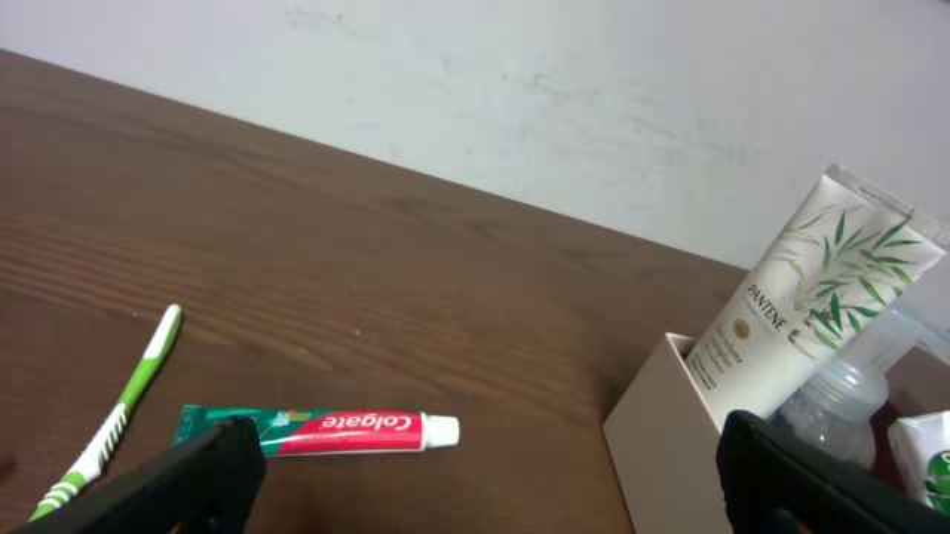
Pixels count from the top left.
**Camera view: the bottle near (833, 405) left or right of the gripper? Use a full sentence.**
The side of the gripper that the bottle near (833, 405) is on is the right.

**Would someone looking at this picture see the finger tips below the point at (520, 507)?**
No.

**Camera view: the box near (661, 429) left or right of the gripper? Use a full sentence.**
The side of the gripper that the box near (661, 429) is on is the right.

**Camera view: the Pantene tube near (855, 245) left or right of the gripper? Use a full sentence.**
The side of the gripper that the Pantene tube near (855, 245) is on is the right.

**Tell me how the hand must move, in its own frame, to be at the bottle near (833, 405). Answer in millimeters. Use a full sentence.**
In the tool frame, the offset from the fingertips to the bottle near (833, 405) is 177 mm to the right, 93 mm down and 113 mm forward.

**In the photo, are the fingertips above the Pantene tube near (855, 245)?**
No.

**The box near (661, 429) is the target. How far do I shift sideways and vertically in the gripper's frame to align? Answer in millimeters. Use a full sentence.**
The alignment correction needed for the box near (661, 429) in the gripper frame is 104 mm to the right and 130 mm down.

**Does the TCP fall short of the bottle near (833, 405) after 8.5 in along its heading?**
no

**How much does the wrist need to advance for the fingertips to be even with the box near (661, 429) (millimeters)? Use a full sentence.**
Measured along the approach axis, the fingertips are short of the box near (661, 429) by 135 mm.

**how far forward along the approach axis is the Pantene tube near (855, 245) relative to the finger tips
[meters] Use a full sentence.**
Ignoring sideways offset, the Pantene tube near (855, 245) is ahead of the fingertips along the gripper's axis by 0.121 m.

